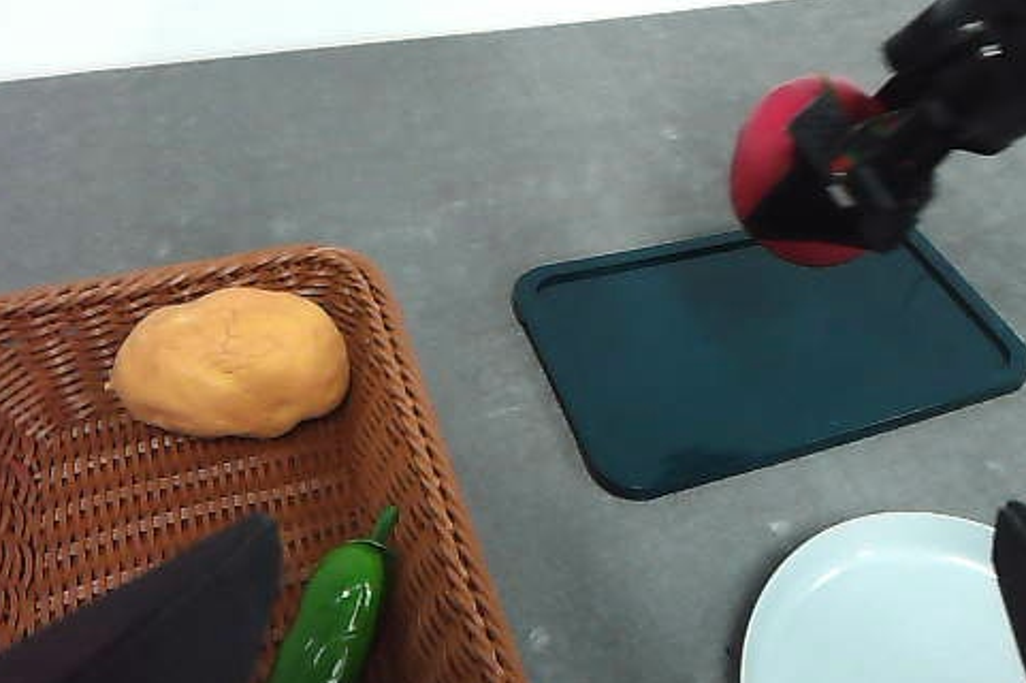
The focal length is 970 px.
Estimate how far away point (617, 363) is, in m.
0.52
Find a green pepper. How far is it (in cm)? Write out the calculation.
Position in the image: (318, 669)
Edges: (280, 649), (356, 682)
Size in pixels = √((356 - 280)² + (682 - 649)²) = 83 px
Physical size ≈ 3.0 cm
Distance from the camera = focal length × physical size / size in pixels = 970 × 3.0 / 83 = 35.1 cm
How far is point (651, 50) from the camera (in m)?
0.78
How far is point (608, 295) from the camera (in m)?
0.55
